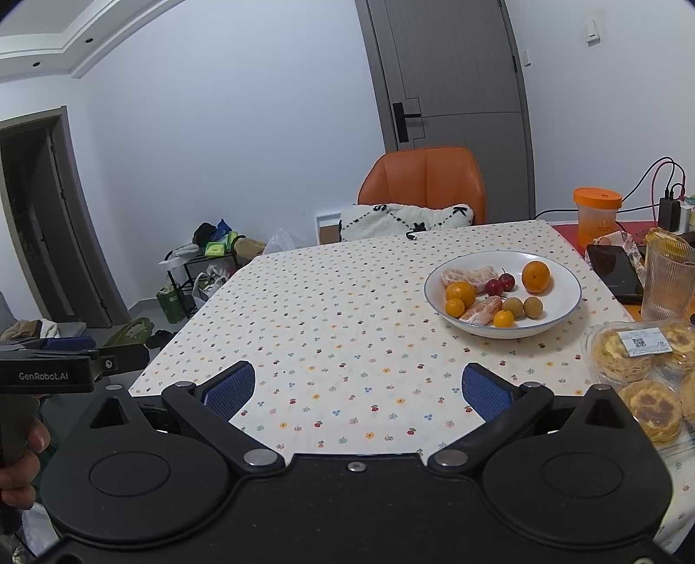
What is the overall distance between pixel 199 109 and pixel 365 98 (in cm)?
110.4

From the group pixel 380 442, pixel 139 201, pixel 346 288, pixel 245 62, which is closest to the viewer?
pixel 380 442

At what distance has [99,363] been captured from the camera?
0.15m

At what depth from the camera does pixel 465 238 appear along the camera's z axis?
0.65 metres

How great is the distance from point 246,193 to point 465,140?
1409 millimetres

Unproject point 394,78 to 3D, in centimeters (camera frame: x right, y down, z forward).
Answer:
(21.2, -118.9, 156.5)

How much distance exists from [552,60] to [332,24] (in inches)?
48.70

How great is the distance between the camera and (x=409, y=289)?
0.50 meters

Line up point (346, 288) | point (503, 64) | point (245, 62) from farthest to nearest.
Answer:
point (245, 62), point (503, 64), point (346, 288)

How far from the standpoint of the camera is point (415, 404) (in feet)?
0.97

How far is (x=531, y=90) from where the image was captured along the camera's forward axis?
139.1 cm

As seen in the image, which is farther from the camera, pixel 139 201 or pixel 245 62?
pixel 139 201

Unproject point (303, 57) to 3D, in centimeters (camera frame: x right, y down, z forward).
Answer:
(-31.9, -136.7, 155.7)

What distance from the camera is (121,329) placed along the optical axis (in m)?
2.33

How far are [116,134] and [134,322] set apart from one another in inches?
64.25

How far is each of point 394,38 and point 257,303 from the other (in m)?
1.74

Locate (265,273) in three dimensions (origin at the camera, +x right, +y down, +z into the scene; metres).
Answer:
(-0.198, -0.030, 0.684)

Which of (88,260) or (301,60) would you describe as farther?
(88,260)

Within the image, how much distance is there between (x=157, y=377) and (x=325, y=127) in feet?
5.70

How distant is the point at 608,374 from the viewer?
225mm

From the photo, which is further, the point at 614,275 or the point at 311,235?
the point at 311,235

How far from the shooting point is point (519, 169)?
1705 millimetres

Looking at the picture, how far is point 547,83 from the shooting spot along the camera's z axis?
1.18 meters
